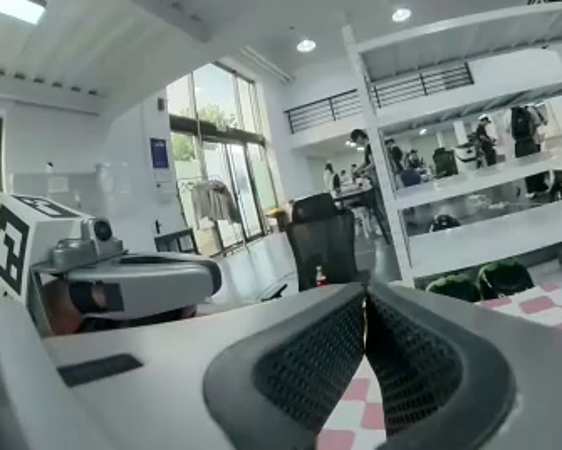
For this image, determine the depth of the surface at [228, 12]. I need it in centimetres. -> The surface at [228, 12] sits about 185.8cm away.
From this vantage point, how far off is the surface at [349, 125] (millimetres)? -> It's roughly 5563mm from the lens.
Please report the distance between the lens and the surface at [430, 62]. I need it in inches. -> Depth: 49.8in.
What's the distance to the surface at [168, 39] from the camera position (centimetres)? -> The surface at [168, 39] sits about 214.9cm away.
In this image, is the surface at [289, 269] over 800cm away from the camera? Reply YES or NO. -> NO.
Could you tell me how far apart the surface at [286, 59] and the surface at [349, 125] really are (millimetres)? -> approx 2444mm
